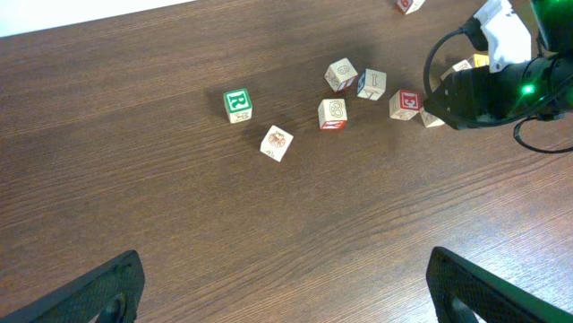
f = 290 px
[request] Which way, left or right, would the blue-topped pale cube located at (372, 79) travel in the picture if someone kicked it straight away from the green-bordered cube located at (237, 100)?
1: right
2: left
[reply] 1: right
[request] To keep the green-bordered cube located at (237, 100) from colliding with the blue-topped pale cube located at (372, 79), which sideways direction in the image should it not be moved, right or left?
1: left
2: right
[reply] 2: right
